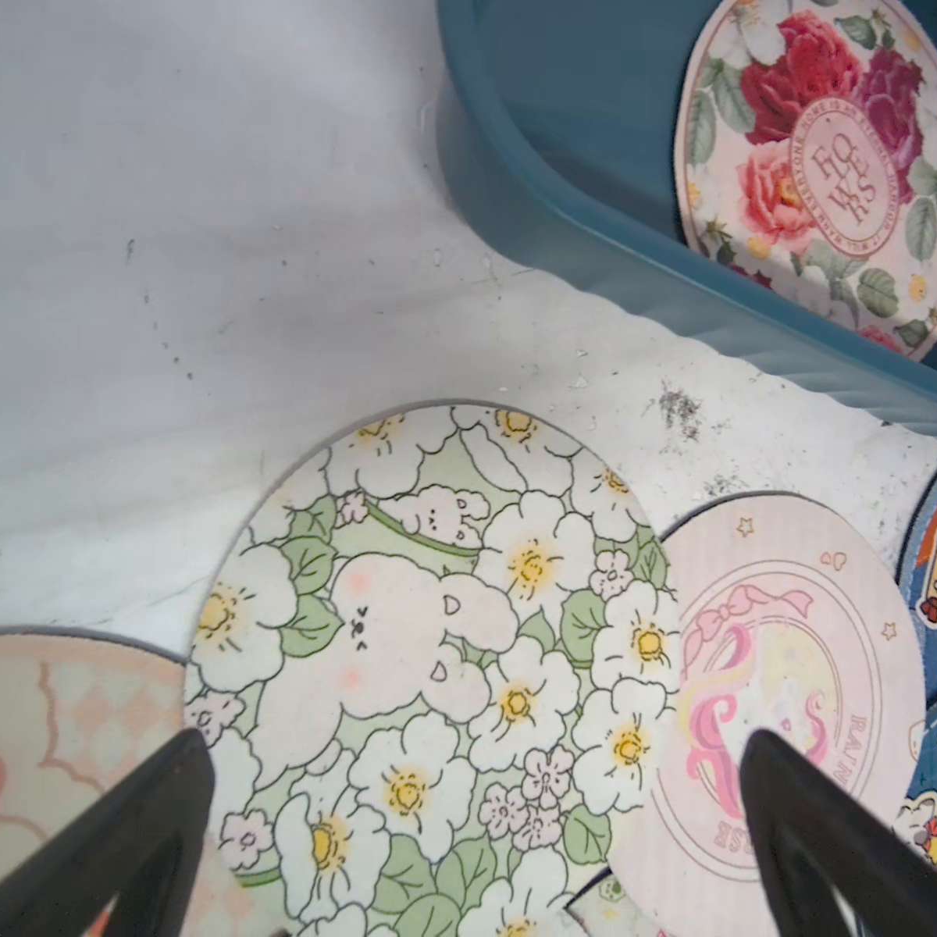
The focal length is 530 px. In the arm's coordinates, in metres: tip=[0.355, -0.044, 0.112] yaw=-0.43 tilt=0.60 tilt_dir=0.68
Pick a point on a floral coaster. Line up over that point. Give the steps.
Floral coaster: pixel (430, 688)
Going straight down, the gripper lands at: (410, 634)
Error right in the image ≈ 0.007 m
Error up in the image ≈ -0.019 m
Image right, in the arm's axes = (cos(yaw), sin(yaw)) = (cos(-0.43), sin(-0.43)) = (0.909, -0.417)
Image up, in the arm's axes = (-sin(yaw), cos(yaw)) = (0.417, 0.909)
Move = error right · image right + error up · image up = 0.007 · (0.909, -0.417) + (-0.019) · (0.417, 0.909) = (-0.002, -0.020) m
Target = tip + move = (0.355, -0.044) + (-0.002, -0.020) = (0.353, -0.064) m
Distance to move = √((-0.002)² + (-0.020)²) = 0.02010 m
Lined up before the move (within 0.02 m)? 0.02010 ≥ 0.02, so no
